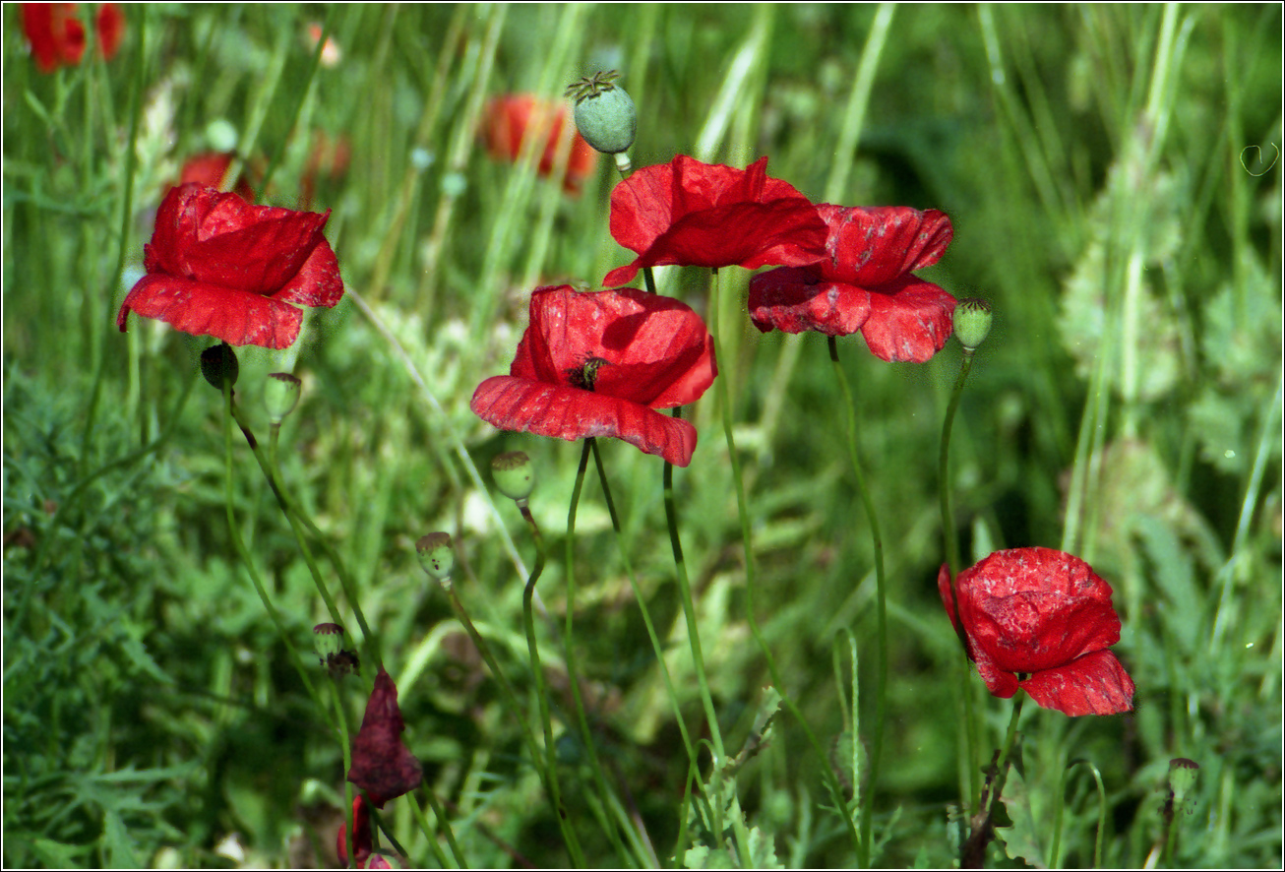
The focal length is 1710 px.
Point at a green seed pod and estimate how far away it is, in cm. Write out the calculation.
Pixel: (604, 112)
Edge pixels: (588, 79), (621, 151)
Span in the image = √((621 − 588)² + (151 − 79)²) = 79 px
Real span ≈ 2.4 cm
Depth = focal length × real span / span in the image = 1710 × 2.4 / 79 = 51.9 cm
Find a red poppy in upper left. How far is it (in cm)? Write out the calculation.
Pixel: (234, 269)
Edge pixels: (144, 264), (342, 280)
Span in the image = √((342 − 144)² + (280 − 264)²) = 199 px
Real span ≈ 6.0 cm
Depth = focal length × real span / span in the image = 1710 × 6.0 / 199 = 51.6 cm
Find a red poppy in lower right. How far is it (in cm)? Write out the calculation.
Pixel: (1040, 630)
Edge pixels: (942, 566), (1132, 708)
Span in the image = √((1132 − 942)² + (708 − 566)²) = 237 px
Real span ≈ 7.3 cm
Depth = focal length × real span / span in the image = 1710 × 7.3 / 237 = 52.7 cm
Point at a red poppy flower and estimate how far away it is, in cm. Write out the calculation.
Pixel: (604, 371)
Edge pixels: (478, 386), (714, 365)
Span in the image = √((714 − 478)² + (386 − 365)²) = 237 px
Real span ≈ 7.1 cm
Depth = focal length × real span / span in the image = 1710 × 7.1 / 237 = 51.2 cm
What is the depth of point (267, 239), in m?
0.510
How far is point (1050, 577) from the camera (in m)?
0.536
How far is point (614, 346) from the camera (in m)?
0.532
